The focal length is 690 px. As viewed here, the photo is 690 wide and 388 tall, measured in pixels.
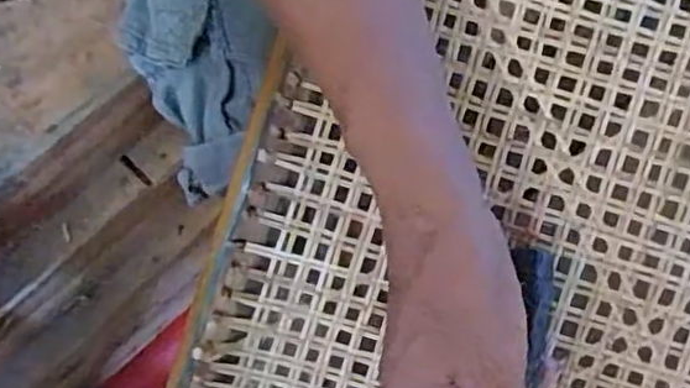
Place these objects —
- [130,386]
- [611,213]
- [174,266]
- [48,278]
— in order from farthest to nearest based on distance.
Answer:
[130,386], [174,266], [48,278], [611,213]

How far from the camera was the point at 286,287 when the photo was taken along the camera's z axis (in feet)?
1.096

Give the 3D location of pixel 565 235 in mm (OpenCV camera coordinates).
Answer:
(105, 20, 318)

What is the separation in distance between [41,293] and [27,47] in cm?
15.4

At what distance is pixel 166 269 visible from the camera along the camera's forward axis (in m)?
0.532

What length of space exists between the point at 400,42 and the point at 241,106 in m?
0.119

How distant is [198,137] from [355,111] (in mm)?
157

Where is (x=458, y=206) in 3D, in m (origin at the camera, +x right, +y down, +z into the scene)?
(0.044, 0.006, 0.263)

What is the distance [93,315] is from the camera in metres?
0.520

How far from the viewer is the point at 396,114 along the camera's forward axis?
268 mm

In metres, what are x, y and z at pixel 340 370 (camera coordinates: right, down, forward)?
(-0.001, 0.087, 0.333)

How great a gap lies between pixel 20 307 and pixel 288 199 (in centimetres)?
23.7

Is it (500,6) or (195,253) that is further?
(195,253)

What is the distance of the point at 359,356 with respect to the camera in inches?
13.09

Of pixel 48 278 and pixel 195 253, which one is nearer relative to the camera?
pixel 48 278

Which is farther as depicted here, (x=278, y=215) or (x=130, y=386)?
(x=130, y=386)

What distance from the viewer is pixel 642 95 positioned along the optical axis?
1.034ft

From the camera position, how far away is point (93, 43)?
1.473 feet

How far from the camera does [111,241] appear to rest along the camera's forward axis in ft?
1.642

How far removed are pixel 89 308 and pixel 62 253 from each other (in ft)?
0.198

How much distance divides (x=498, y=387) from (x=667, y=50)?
178mm

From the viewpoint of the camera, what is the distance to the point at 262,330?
33.5cm

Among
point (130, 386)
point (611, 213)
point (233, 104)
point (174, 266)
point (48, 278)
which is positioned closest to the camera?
point (611, 213)
